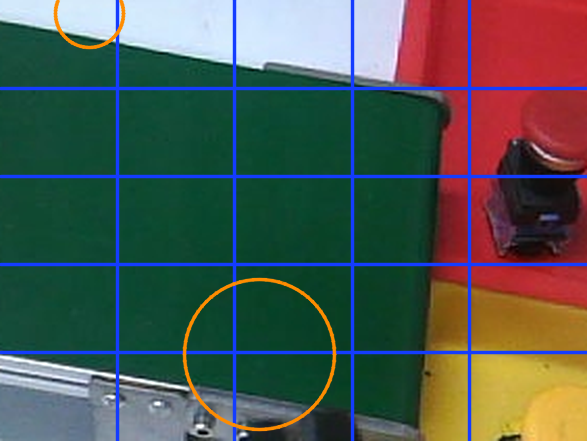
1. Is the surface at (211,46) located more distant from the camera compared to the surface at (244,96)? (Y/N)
Y
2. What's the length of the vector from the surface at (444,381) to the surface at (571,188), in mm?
97 mm
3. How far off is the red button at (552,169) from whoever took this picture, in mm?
416 mm
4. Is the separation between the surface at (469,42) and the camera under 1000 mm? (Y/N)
Y
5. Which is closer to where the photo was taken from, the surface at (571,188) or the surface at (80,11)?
the surface at (571,188)
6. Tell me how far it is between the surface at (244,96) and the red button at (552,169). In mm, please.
128 mm
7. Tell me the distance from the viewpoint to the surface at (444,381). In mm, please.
426 mm
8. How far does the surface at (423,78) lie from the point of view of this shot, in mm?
483 mm
